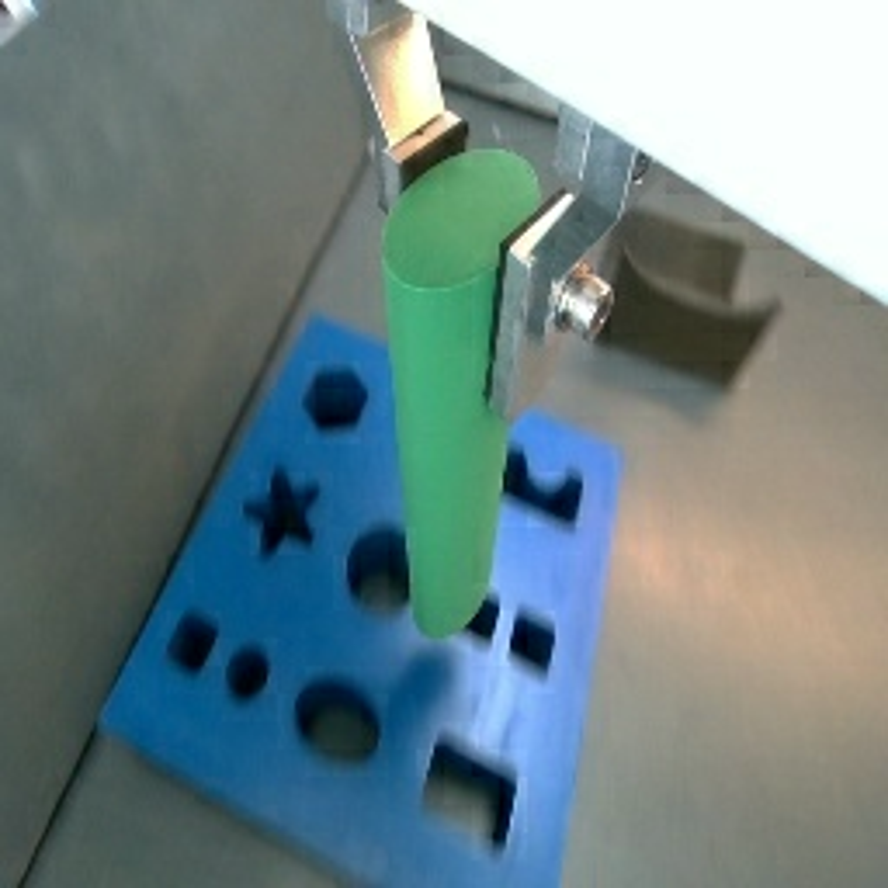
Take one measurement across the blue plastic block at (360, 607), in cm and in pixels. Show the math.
Physical size ≈ 22.7 cm
Opposite edges: (196, 533), (585, 710)
Size in the image = √((585 − 196)² + (710 − 533)²) = 427 px
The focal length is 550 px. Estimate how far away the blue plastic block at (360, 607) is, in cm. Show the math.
Depth = focal length × physical size ÷ size in the image = 550 × 22.7 ÷ 427 = 29.2 cm
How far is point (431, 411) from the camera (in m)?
0.144
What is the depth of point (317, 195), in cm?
48.9
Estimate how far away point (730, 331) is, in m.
0.418
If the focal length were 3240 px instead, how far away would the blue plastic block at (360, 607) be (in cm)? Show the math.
Depth = focal length × physical size ÷ size in the image = 3240 × 22.7 ÷ 427 = 172.2 cm
